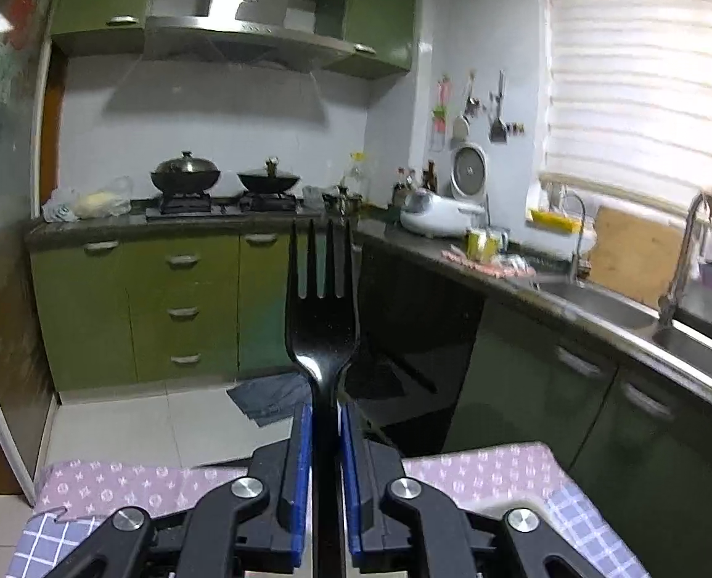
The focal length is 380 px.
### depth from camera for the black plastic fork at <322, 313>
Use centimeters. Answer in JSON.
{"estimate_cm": 14}

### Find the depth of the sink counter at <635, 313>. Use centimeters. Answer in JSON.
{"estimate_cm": 86}

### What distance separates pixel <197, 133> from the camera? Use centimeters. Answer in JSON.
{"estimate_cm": 171}

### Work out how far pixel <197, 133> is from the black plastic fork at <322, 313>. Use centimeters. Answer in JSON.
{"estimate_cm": 194}

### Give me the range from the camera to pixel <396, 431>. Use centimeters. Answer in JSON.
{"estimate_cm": 132}

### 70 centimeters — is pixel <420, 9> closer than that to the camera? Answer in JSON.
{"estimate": false}

